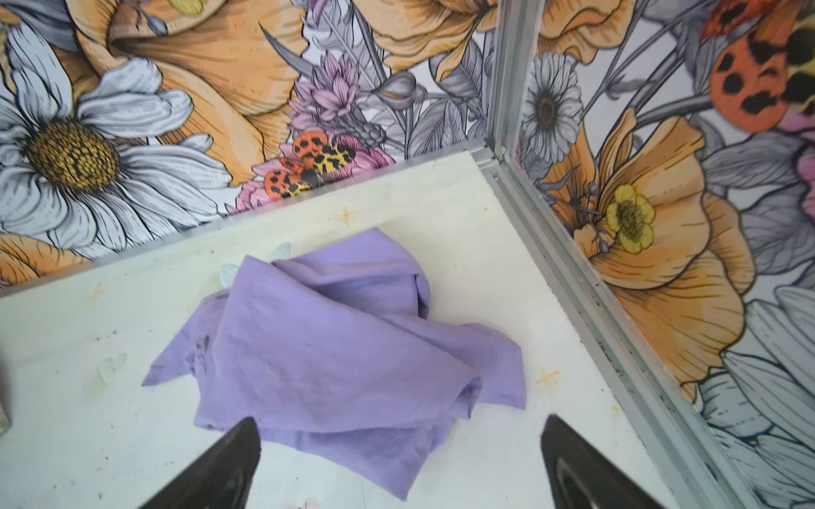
The off-center distance of the cloth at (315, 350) from the gripper centerline is 6.7 cm to the left.
In the pointing direction, the distance still to close between the jaws and the cloth is 12.1 cm.
